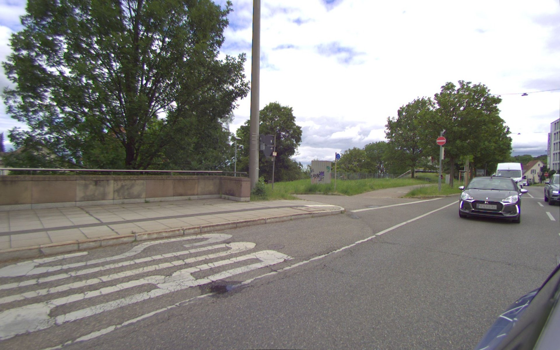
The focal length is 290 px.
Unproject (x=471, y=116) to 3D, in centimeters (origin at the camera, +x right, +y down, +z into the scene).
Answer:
(1491, -403, 2210)

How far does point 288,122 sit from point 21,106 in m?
34.3

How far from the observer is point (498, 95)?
75.6ft

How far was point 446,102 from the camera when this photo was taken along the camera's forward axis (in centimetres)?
2374

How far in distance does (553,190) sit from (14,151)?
2693 cm

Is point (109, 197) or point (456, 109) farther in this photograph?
point (456, 109)

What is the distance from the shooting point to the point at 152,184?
1012 centimetres

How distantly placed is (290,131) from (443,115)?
98.5ft

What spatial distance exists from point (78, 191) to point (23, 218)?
2.08m

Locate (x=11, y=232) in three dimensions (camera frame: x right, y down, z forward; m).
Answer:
(-4.84, 1.07, 5.29)

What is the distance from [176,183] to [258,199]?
3200 millimetres

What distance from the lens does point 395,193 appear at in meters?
19.3

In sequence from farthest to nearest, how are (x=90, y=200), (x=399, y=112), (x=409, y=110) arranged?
(x=399, y=112) > (x=409, y=110) > (x=90, y=200)

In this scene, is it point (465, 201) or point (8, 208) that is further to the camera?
point (465, 201)

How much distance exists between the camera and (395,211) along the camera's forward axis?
10973 millimetres

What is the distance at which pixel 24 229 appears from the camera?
5484 millimetres

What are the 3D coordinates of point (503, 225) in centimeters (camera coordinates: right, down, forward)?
(674, 154, 859)

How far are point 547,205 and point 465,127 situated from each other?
9.56 metres

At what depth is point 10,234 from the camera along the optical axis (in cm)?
515

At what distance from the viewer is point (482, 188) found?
990cm

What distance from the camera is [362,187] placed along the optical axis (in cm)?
2129

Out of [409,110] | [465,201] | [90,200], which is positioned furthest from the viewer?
[409,110]
